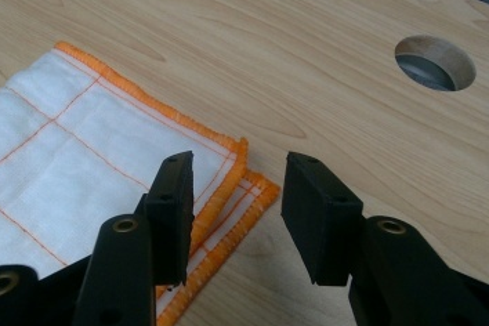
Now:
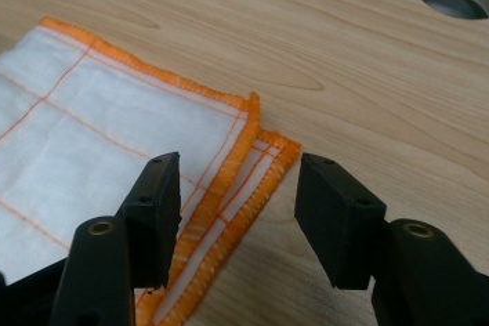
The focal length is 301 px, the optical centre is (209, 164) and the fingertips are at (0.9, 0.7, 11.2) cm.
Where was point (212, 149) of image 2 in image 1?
[201, 185]
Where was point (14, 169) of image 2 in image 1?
[20, 183]
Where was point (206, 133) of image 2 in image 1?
[198, 169]
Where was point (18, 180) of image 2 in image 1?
[22, 194]
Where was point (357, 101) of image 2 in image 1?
[334, 152]
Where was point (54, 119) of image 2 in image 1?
[61, 140]
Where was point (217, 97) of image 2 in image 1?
[211, 136]
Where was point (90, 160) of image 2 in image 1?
[90, 183]
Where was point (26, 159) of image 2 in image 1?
[32, 175]
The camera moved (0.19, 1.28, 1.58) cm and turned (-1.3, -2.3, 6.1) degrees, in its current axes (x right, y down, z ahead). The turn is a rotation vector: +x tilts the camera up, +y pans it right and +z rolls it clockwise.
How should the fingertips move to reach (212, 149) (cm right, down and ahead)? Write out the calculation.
In image 1: (201, 185)
Lens distortion: small
Corrected for the turn = (201, 185) rotated by (1.3, 2.3, -6.1) degrees = (215, 178)
Disparity in y = 178 − 149 = 29 px
Pixels from centre = 178 − 164 = 14 px
Depth = (focal length × move down − pixels from centre × move ahead) / disparity = (301 × 1.28 − 14 × 1.58) / 29 = (385.28 − 22.12) / 29 = 363.16 / 29 = 12.5 cm
Right of the camera = (x − centre x) × depth / focal length = (212 − 209) × 12.5 / 301 = 0.1 cm
Down from the camera = (y − centre y) × depth / focal length = (149 − 164) × 12.5 / 301 = -0.6 cm
Offset = (right, down, depth) − fingertips = (0.1, -0.6, 12.5) − (0.9, 0.7, 11.2) = (-0.8, -1.3, 1.3) cm
Is that point where the fingertips would close? no
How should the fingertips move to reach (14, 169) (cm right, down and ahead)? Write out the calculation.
In image 1: (20, 183)
Lens distortion: small
Corrected for the turn = (20, 183) rotated by (1.3, 2.3, -6.1) degrees = (39, 195)
Disparity in y = 195 − 169 = 26 px
Pixels from centre = 195 − 164 = 31 px
Depth = (focal length × move down − pixels from centre × move ahead) / disparity = (301 × 1.28 − 31 × 1.58) / 26 = (385.28 − 48.98) / 26 = 336.3 / 26 = 12.9 cm
Right of the camera = (x − centre x) × depth / focal length = (14 − 209) × 12.9 / 301 = -8.4 cm
Down from the camera = (y − centre y) × depth / focal length = (169 − 164) × 12.9 / 301 = 0.2 cm
Offset = (right, down, depth) − fingertips = (-8.4, 0.2, 12.9) − (0.9, 0.7, 11.2) = (-9.3, -0.5, 1.7) cm
Is that point where the fingertips would close? no
